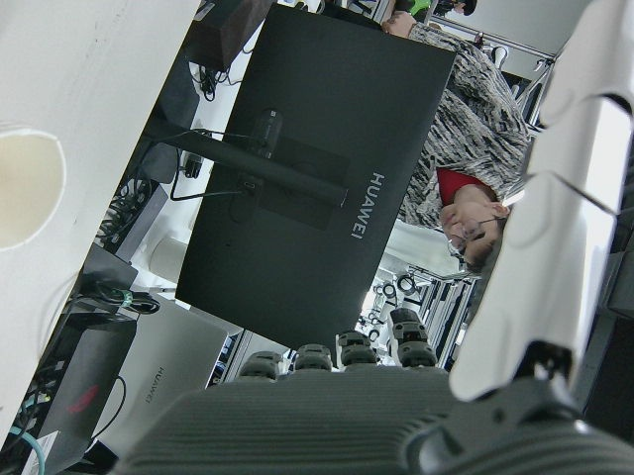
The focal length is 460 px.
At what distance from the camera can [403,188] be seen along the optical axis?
713mm

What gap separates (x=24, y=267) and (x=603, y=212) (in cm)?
52.8

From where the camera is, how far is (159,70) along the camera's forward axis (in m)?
0.566

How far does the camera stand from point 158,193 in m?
0.783

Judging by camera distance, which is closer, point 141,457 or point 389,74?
point 141,457

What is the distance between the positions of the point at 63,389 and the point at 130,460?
709 millimetres

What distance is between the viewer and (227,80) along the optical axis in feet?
3.017

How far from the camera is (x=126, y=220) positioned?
73.3 centimetres

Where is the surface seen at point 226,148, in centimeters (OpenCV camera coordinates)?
(-13.4, -13.4, 67.0)

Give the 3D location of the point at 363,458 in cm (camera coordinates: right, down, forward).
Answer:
(0.8, 3.7, 7.9)

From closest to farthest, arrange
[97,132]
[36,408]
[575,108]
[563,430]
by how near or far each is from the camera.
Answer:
1. [563,430]
2. [575,108]
3. [97,132]
4. [36,408]

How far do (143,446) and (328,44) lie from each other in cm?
73.6

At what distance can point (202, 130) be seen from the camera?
2.819 ft

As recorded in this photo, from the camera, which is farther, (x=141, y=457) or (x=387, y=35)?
(x=387, y=35)

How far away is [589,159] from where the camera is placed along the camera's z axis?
0.259 ft

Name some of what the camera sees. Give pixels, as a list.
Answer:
- person [466,197]

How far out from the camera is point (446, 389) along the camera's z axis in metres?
0.087

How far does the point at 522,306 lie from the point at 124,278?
778mm
